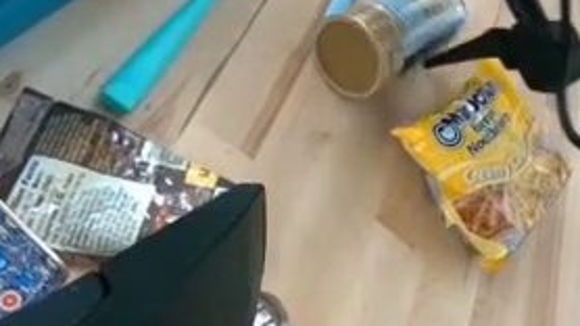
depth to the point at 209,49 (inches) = 17
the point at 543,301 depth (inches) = 19
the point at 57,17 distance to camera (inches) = 15
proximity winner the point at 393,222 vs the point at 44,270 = point at 44,270
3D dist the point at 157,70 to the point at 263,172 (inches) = 3
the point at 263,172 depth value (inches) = 16
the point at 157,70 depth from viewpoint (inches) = 15
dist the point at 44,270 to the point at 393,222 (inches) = 9
